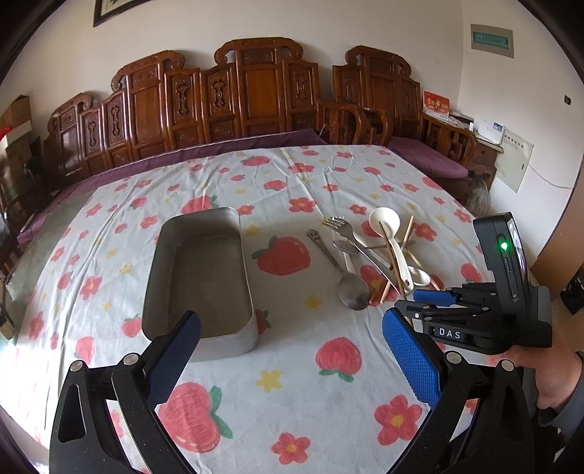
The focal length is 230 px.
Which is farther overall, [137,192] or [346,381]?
[137,192]

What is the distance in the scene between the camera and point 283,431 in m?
0.160

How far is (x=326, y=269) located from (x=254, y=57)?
4.346 ft

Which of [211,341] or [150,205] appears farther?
[150,205]

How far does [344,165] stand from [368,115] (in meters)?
0.497

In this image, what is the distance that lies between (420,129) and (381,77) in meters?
0.472

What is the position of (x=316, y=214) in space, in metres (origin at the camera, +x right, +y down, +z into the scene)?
(0.045, -0.061, 0.405)

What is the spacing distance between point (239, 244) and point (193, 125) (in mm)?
1126

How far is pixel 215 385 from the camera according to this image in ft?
0.629

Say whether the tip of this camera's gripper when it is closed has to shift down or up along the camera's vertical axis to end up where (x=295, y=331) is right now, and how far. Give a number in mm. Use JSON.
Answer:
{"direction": "down", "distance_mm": 59}

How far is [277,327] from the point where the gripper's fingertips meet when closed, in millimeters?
130

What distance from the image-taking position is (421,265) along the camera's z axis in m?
0.308

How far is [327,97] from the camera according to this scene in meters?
1.178

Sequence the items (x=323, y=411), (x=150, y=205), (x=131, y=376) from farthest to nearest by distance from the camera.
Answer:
1. (x=150, y=205)
2. (x=323, y=411)
3. (x=131, y=376)

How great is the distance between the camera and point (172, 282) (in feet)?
0.942

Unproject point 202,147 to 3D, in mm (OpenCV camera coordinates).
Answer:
(-486, -545, 1063)

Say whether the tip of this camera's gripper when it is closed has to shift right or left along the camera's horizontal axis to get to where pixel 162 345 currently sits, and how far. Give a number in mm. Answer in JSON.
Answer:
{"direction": "left", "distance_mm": 53}

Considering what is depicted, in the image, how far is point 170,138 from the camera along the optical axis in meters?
1.069

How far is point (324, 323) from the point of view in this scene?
0.817ft

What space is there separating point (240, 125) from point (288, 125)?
0.925 feet

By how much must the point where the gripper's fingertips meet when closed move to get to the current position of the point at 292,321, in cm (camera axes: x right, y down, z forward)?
(0.1, 5.1, 12.2)

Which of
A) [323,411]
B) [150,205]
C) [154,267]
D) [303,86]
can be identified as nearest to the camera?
[323,411]

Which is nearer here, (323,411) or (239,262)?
(323,411)

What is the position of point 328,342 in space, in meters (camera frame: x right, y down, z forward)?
(0.041, 0.105, 0.232)

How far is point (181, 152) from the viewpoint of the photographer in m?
1.043

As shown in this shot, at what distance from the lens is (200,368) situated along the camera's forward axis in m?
0.204

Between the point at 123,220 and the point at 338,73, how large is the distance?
1.394 metres
